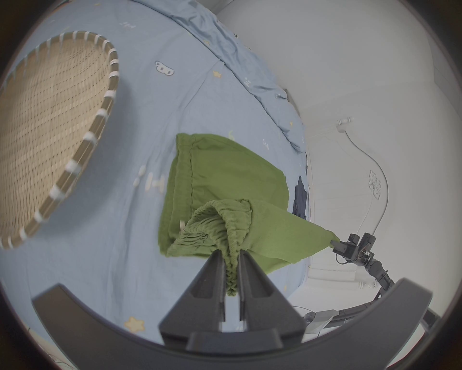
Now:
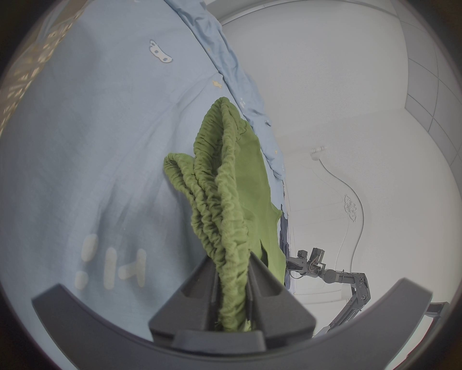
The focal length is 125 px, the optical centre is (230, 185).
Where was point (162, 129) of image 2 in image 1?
[173, 121]
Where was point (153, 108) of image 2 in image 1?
[166, 111]
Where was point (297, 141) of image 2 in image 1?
[323, 112]
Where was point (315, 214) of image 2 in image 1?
[338, 189]
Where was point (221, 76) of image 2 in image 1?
[222, 63]
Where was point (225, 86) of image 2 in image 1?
[227, 72]
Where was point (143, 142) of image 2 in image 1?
[163, 130]
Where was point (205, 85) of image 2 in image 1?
[204, 79]
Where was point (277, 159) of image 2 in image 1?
[294, 131]
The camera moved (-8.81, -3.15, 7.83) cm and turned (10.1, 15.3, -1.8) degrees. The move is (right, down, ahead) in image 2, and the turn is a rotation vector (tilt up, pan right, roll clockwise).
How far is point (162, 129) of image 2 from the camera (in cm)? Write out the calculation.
In image 1: (173, 121)
Lens distortion: too large to triangulate
Depth by eye ≈ 10.9 cm
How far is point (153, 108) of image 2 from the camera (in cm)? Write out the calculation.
In image 1: (166, 111)
Lens distortion: too large to triangulate
Depth by eye ≈ 10.0 cm
